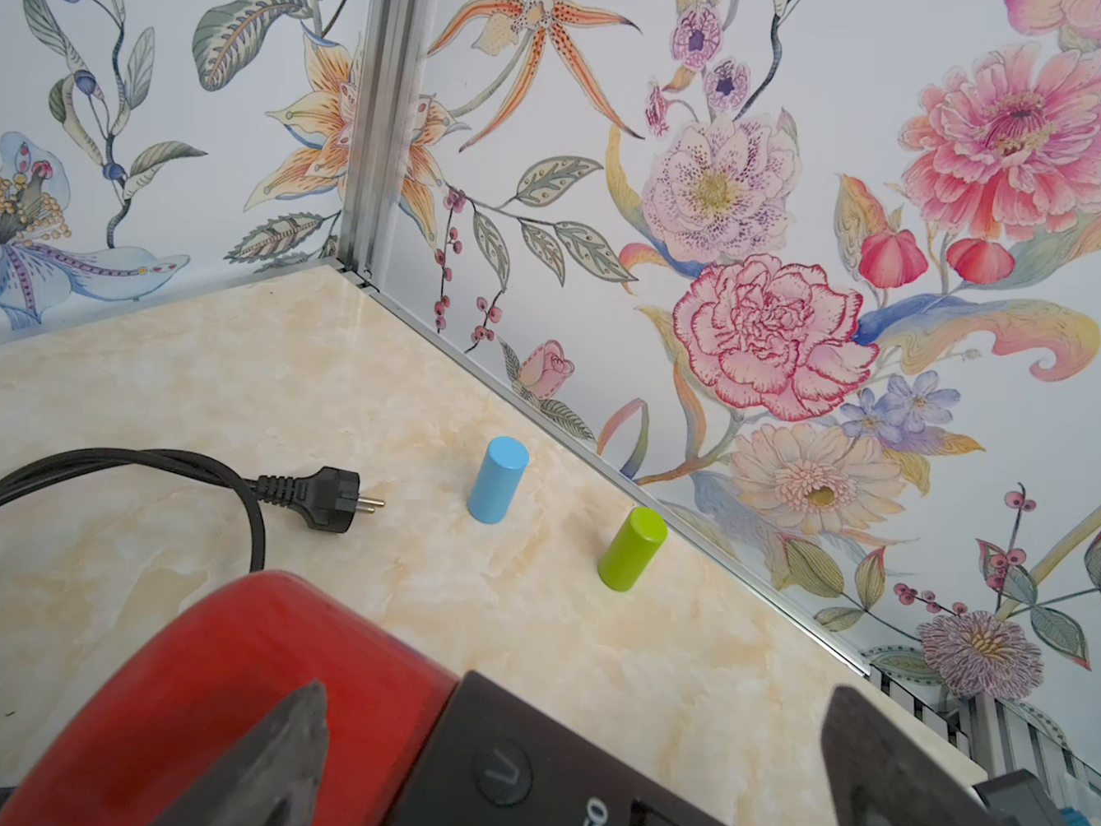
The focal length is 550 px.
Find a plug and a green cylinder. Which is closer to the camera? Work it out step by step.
Plug: at (324, 497), depth ≈ 33.2 cm
Green cylinder: at (643, 531), depth ≈ 38.4 cm
Comparison: 33.2 < 38.4
Closer: plug
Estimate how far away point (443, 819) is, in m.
0.10
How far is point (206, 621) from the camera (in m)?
0.11
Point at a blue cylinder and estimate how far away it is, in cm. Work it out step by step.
Pixel: (505, 459)
Edges: (483, 522), (513, 439)
Span in the image = √((513 − 483)² + (522 − 439)²) = 88 px
True span ≈ 6.2 cm
Depth = focal length × true span ÷ span in the image = 550 × 6.2 ÷ 88 = 38.8 cm
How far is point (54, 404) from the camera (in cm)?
34.2
